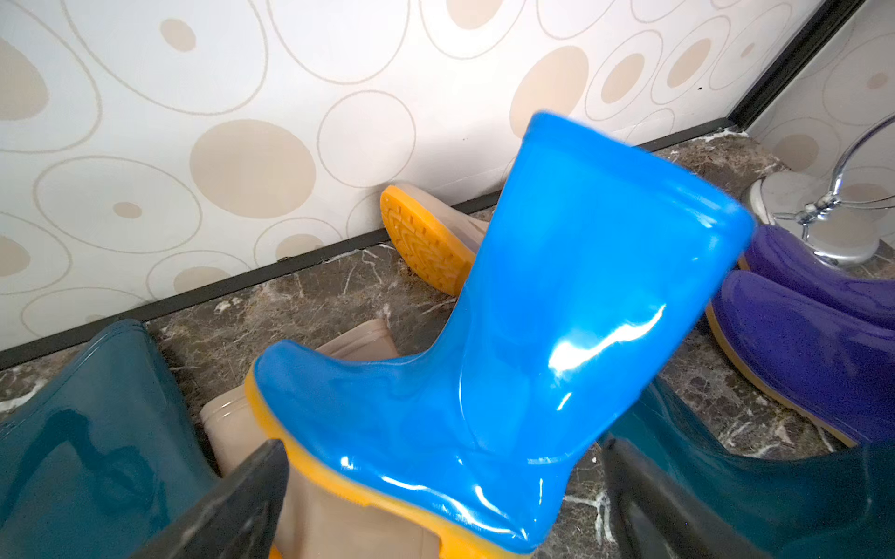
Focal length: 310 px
**Determine if the purple rain boot at x=803, y=377 is positioned left of the end effector.**
No

**Give the along-axis distance from the fingertip plane to the purple rain boot at x=803, y=377. Report lengths in centimeters. No need to be exact. Digits only.**
15

